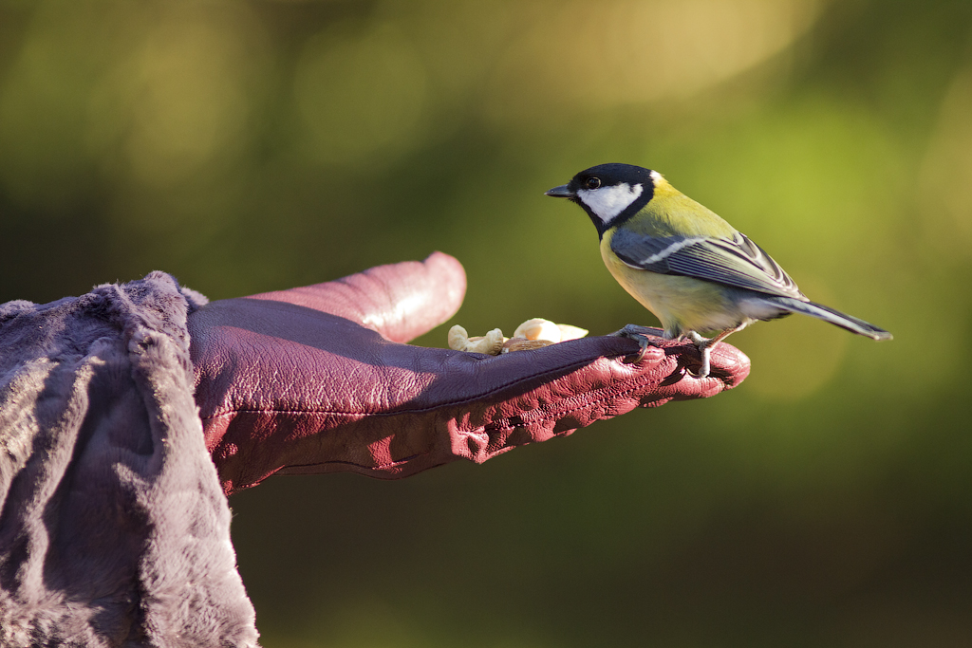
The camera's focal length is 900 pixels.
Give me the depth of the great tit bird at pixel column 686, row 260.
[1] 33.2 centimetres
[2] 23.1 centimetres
1
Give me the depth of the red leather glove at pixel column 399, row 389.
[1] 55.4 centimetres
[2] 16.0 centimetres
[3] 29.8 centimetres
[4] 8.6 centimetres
3
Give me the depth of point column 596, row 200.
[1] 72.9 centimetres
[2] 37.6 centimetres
2
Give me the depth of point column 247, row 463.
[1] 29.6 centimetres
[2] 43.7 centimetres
1
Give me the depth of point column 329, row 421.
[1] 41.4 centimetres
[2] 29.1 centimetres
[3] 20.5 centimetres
2
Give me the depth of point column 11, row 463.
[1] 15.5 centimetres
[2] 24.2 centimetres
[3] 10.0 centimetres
2
